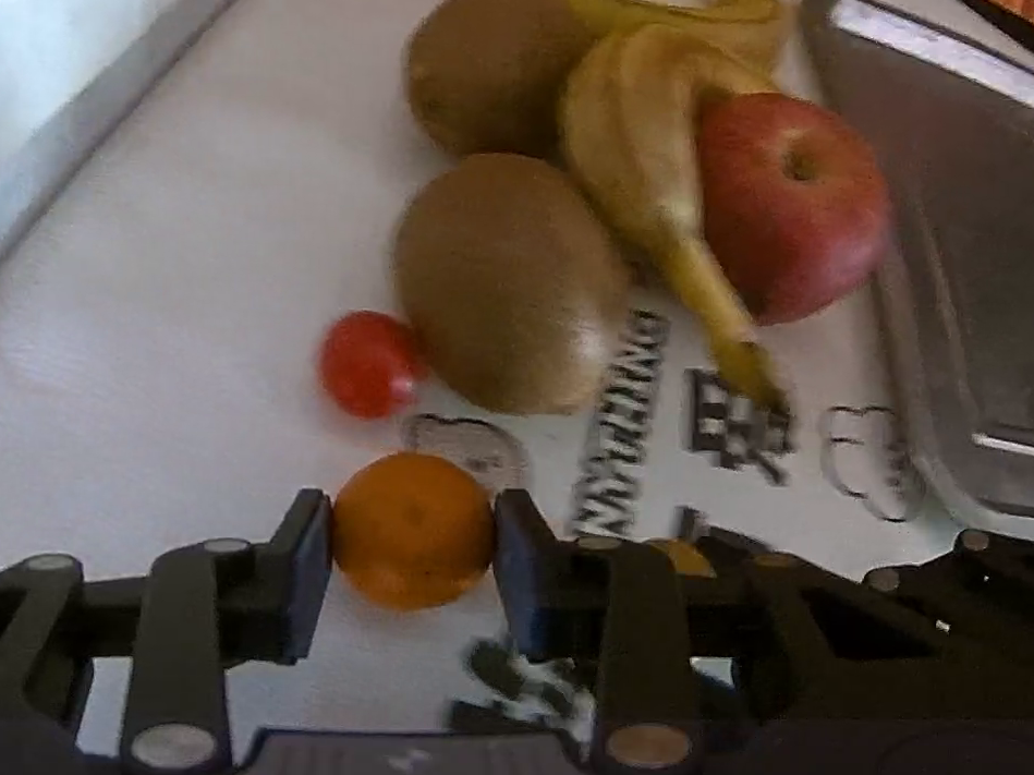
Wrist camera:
Question: If the red apple were dragged vertically to the bottom of the photo, would the bottom-right quarter contain it?
Answer: yes

Question: If this photo were flipped left-to-right, would the bananas be to the left or right of the tomato located at <368, 365>?
Answer: left

Question: Is the red apple neither right of the centre nor in the exact middle of the photo?
Answer: no

Question: Sorting the bananas and the tomato located at <368, 365> by pixel x in descending order, which comes first, the tomato located at <368, 365> or the bananas?
Answer: the bananas

